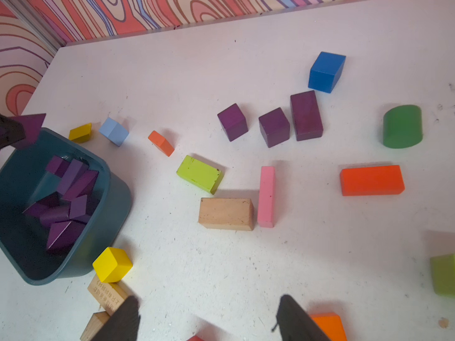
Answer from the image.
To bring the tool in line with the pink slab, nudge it right.
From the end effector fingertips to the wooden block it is 6 in.
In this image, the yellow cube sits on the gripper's left.
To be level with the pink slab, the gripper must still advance 6 in.
